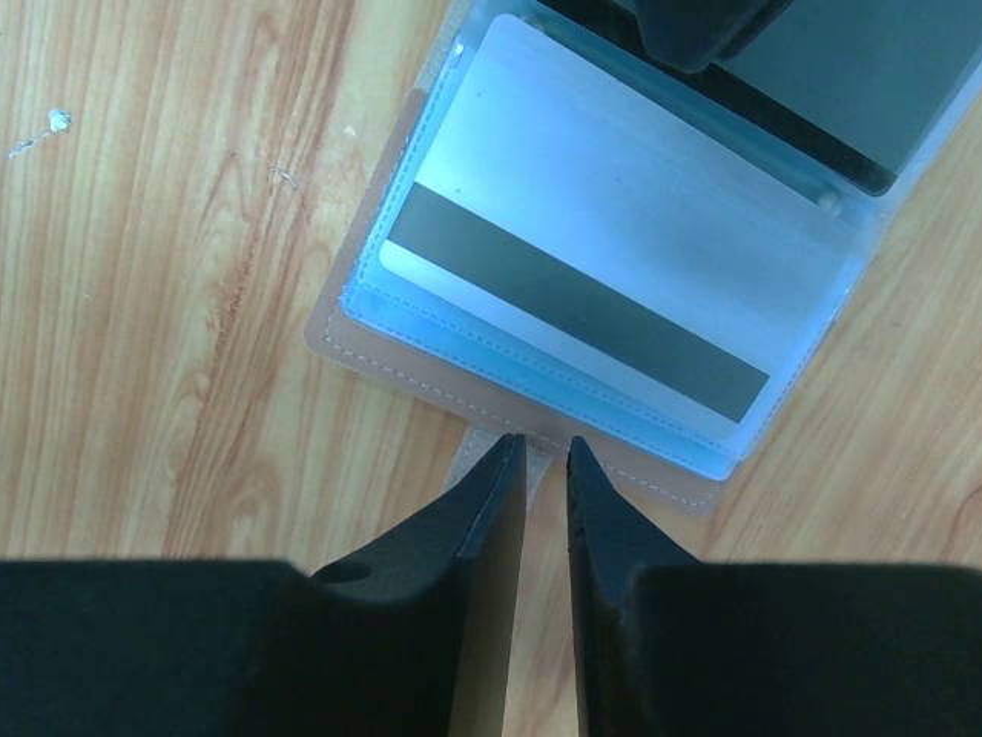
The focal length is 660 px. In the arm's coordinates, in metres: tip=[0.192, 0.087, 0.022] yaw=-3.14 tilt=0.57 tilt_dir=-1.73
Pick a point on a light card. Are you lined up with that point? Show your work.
Light card: at (614, 198)
Spot straight below the gripper: (538, 433)
Error right in the image ≈ 0.015 m
Error up in the image ≈ 0.055 m
Image right, in the arm's axes = (cos(yaw), sin(yaw)) = (cos(-3.14), sin(-3.14)) = (-1.000, -0.002)
Image up, in the arm's axes = (-sin(yaw), cos(yaw)) = (0.002, -1.000)
Move = error right × image right + error up × image up = 0.015 × (-1.000, -0.002) + 0.055 × (0.002, -1.000) = (-0.015, -0.055) m
Goal = tip + move = (0.192, 0.087) + (-0.015, -0.055) = (0.177, 0.032) m
Length of the move = √((-0.015)² + (-0.055)²) = 0.057 m
Lined up (within 0.02 m)? 0.057 ≥ 0.02, so no
